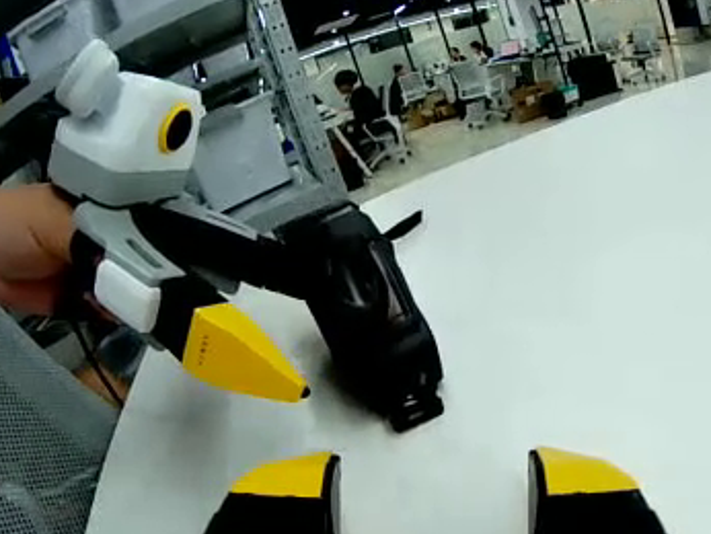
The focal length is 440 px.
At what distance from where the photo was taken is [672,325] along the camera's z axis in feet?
0.50

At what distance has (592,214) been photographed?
279 mm

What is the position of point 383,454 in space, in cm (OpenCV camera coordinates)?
(0.9, 7.8, 16.8)

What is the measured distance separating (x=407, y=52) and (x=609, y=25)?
281.4 centimetres

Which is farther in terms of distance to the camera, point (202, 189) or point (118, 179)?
point (202, 189)

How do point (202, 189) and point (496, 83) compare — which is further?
point (496, 83)

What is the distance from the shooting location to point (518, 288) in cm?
23.6

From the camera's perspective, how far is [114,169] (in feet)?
0.58

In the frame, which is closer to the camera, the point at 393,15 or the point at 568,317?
the point at 568,317

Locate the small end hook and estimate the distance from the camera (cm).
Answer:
[420,407], 17.4 cm

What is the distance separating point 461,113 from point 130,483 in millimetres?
5597

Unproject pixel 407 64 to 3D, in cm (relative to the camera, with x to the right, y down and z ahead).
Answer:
(62.7, -272.0, 537.9)

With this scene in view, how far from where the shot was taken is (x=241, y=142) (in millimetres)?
1103

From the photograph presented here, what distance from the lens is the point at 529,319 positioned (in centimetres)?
20.7

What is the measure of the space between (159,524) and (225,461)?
0.05 meters

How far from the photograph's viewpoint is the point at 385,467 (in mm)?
162

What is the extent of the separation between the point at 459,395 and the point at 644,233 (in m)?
0.16

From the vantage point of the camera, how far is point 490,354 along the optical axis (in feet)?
0.65
